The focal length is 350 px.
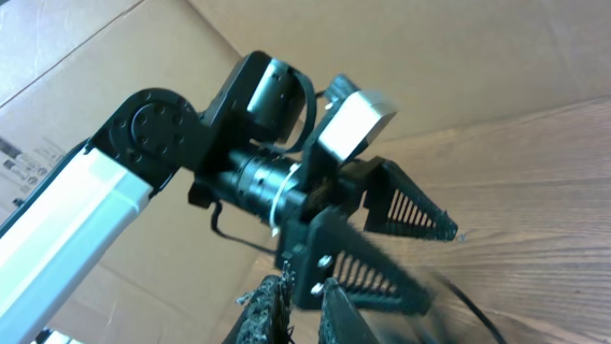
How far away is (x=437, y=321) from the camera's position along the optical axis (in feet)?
1.647

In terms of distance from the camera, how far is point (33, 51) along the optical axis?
77.4 centimetres

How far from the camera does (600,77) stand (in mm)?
522

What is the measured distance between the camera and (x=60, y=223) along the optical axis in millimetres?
228

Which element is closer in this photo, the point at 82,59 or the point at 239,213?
the point at 82,59

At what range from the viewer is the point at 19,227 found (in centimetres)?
22.6

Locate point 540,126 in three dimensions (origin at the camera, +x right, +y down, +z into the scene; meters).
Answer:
(0.405, -0.079, 0.591)

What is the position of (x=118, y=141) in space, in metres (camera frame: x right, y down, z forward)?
(-0.124, -0.020, 0.232)

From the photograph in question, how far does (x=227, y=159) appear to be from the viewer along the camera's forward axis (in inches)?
11.00

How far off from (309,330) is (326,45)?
1.937ft

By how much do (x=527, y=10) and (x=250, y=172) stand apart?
19.60 inches

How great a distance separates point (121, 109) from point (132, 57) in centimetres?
76.7

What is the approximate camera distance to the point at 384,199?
297mm

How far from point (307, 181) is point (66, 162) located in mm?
165

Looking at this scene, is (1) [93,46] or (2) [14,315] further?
(1) [93,46]

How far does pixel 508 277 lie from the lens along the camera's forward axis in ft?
1.542

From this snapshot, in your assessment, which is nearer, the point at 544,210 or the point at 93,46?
the point at 544,210

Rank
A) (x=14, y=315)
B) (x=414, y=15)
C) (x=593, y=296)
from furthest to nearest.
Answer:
(x=414, y=15), (x=593, y=296), (x=14, y=315)

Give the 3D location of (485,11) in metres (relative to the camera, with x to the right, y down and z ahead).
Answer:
(0.281, -0.251, 0.532)

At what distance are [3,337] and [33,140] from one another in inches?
27.29

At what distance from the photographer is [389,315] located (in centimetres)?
56.4

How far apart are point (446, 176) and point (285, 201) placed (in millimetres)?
517

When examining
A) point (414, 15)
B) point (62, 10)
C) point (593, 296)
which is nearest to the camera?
point (593, 296)
